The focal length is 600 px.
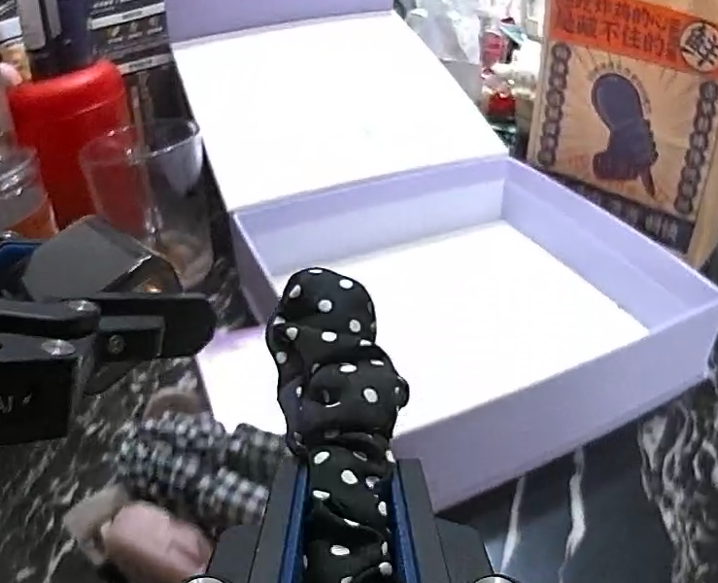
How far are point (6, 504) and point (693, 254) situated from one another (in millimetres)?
464

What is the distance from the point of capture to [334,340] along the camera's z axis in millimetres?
131

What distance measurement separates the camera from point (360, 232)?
1.416ft

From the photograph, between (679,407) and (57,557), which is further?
(679,407)

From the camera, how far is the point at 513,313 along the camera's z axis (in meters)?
0.373

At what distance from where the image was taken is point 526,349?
345mm

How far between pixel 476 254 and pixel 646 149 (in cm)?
14.8

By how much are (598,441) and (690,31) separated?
0.265 m

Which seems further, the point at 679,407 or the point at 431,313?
the point at 431,313

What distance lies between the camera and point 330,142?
1.416 ft

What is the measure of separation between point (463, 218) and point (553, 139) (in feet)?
0.310

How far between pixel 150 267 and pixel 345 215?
0.270 meters

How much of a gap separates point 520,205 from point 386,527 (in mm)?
385

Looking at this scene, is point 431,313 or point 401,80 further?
point 401,80

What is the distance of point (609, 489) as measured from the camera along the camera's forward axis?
10.17 inches

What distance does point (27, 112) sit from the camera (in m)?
0.387

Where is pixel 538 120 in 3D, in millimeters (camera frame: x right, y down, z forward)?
(137, -132, 431)

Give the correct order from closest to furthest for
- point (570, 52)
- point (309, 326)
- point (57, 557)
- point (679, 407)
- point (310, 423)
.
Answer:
point (310, 423), point (309, 326), point (57, 557), point (679, 407), point (570, 52)

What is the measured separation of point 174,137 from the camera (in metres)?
0.416

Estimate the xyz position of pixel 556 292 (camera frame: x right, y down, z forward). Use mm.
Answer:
(134, 0, 391)

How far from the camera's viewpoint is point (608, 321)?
1.186 feet

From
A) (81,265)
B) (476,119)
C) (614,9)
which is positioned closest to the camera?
(81,265)

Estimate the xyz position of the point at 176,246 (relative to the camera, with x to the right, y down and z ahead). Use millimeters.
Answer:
(-125, -32, 396)
